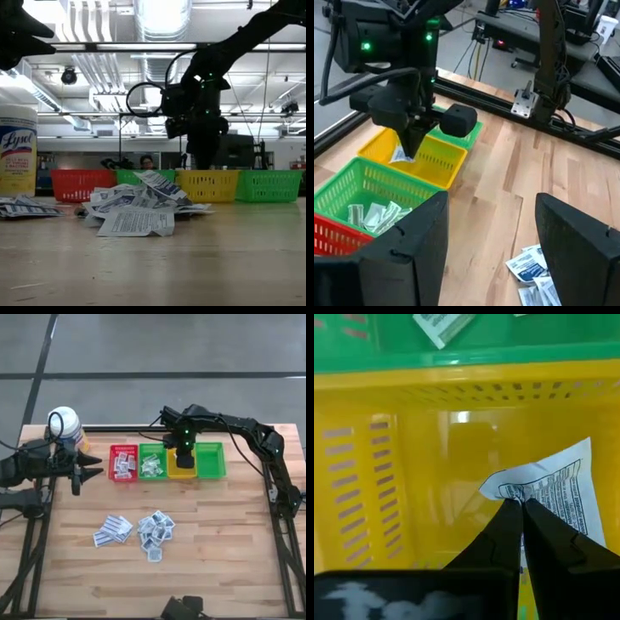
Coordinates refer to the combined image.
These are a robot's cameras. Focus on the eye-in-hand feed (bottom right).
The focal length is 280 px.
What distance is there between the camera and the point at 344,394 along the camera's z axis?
0.109 meters

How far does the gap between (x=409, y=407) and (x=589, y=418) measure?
9.5cm

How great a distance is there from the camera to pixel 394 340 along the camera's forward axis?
0.474ft

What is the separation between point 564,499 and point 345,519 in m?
0.096

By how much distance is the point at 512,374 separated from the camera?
0.089 m

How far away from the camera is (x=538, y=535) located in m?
0.080

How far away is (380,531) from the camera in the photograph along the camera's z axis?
0.150 m

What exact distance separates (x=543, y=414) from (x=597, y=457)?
37mm

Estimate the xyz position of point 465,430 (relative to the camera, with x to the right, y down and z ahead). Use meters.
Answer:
(0.000, -0.020, 0.153)

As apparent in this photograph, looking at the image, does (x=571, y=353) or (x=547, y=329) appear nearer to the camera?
(x=571, y=353)

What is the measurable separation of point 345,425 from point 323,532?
0.150 feet

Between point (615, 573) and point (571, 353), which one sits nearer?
point (615, 573)

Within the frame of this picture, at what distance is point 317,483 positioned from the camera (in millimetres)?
116

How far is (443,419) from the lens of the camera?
0.503ft

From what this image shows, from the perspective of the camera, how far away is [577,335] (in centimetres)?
12.7

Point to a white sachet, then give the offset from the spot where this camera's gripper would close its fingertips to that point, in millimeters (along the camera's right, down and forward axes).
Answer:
[560, 494], offset (14, -7, 3)

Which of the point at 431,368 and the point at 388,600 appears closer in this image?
the point at 388,600

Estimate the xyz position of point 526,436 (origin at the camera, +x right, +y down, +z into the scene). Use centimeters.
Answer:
(3.2, -1.6, 14.6)
